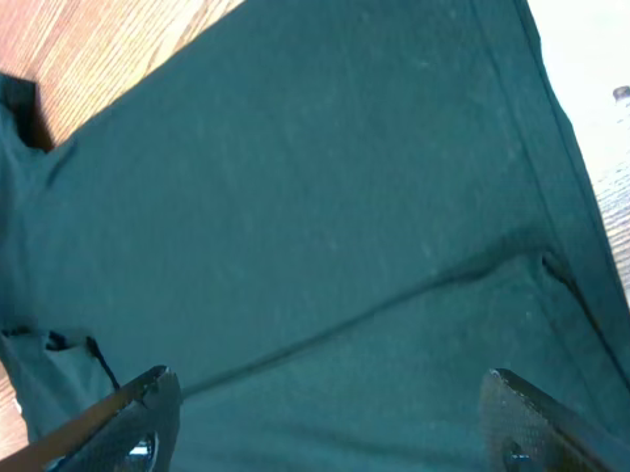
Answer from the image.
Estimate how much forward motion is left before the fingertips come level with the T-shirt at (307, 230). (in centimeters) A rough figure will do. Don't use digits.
eighteen centimetres

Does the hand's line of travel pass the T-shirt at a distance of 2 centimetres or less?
no

